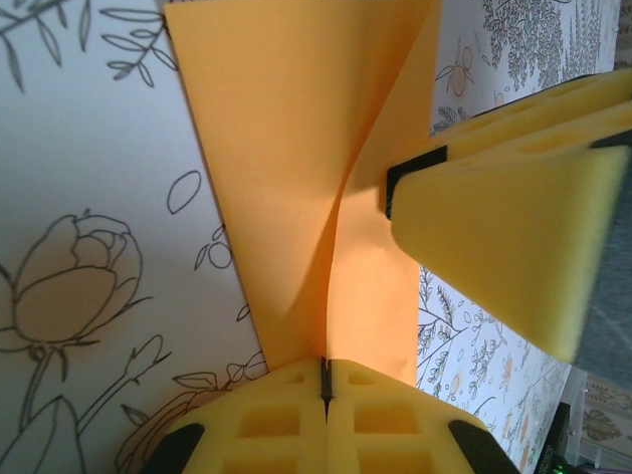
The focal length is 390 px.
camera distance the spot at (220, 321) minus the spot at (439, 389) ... -8.9 cm
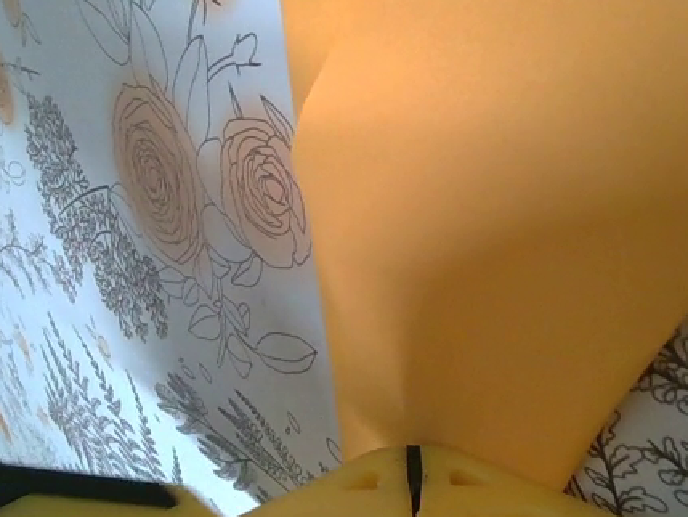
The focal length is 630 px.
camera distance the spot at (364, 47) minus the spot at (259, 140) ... -2.9 cm
